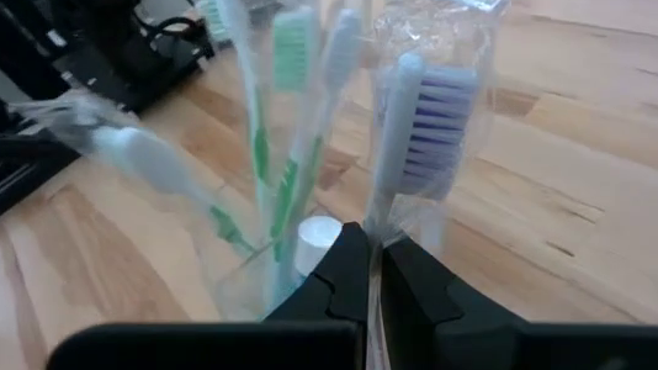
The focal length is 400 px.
farther from camera (the purple-bristled toothbrush @ (434, 110) vs the point at (619, 107)): The point at (619, 107)
distance camera to the point at (498, 77): 33 cm
depth at the point at (106, 95): 48 cm
d(the point at (620, 291), the point at (106, 95)): 52 cm
the point at (620, 291) depth (from camera): 21 cm
measured distance the purple-bristled toothbrush @ (434, 110) to the point at (498, 77): 28 cm
distance camera to the point at (329, 172): 32 cm
depth of the point at (499, 312): 6 cm
